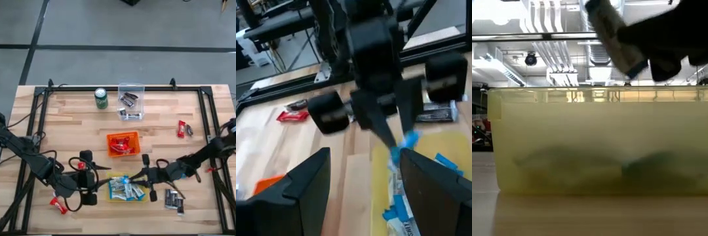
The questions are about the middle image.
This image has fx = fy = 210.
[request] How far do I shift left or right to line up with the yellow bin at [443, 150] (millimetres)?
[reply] 132 mm to the right, approximately.
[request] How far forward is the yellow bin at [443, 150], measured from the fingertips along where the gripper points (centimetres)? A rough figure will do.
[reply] 18 cm forward.
